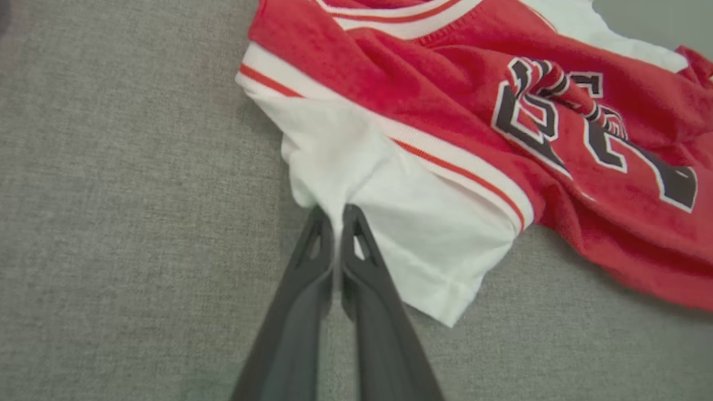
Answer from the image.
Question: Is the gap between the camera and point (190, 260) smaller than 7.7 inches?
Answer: yes

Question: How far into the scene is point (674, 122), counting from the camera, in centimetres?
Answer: Maybe 23.8 centimetres.

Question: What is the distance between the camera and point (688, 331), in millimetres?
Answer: It's roughly 218 millimetres from the lens.

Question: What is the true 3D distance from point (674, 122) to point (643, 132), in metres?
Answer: About 0.018 metres, straight-line.

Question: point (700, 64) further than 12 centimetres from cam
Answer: yes

